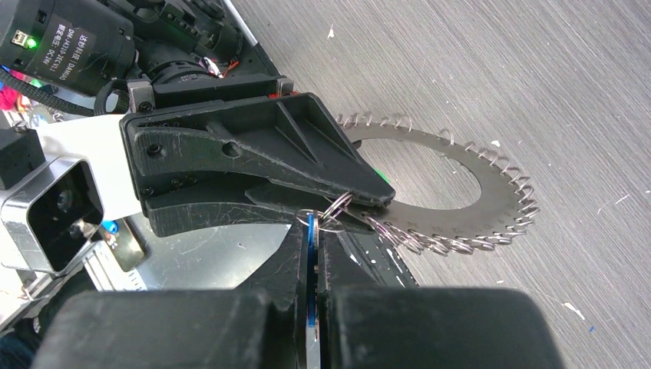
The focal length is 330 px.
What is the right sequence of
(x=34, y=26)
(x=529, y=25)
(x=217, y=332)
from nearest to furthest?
(x=217, y=332) → (x=34, y=26) → (x=529, y=25)

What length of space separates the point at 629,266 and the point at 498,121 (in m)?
0.231

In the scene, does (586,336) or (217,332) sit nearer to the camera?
(217,332)

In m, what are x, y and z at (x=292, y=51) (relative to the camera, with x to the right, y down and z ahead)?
(-0.045, -0.214, 0.516)

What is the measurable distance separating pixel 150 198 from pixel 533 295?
0.473m

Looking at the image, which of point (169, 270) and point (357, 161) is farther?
point (169, 270)

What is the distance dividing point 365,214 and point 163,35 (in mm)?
215

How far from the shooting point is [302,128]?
19.2cm

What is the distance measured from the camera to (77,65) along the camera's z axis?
0.600 feet

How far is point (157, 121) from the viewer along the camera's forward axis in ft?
0.479

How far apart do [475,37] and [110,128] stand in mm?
441

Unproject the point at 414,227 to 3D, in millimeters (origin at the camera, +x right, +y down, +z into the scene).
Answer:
(45, 19, 161)

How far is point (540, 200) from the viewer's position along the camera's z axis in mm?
422

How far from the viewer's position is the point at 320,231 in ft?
0.414

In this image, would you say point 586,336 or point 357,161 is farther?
point 586,336

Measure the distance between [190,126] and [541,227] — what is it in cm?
44.4

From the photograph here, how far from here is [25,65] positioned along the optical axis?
0.172 metres

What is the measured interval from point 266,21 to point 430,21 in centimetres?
25.2

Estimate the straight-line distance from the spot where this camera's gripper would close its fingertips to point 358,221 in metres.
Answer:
0.029

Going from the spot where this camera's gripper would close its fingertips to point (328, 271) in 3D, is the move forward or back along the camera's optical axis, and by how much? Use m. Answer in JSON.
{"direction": "back", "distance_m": 0.061}

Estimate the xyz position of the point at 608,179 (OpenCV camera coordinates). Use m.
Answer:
(0.346, -0.011, 0.396)

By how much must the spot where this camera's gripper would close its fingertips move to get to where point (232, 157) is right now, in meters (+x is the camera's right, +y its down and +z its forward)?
(-0.039, -0.033, 0.007)

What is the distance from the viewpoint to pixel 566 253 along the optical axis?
0.417 metres

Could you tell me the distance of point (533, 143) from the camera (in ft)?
1.374

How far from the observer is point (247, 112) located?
0.171 meters

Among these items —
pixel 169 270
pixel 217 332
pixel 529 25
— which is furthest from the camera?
pixel 169 270

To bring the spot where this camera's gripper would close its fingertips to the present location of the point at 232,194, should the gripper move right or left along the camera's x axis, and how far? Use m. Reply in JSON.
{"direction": "left", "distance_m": 0.044}
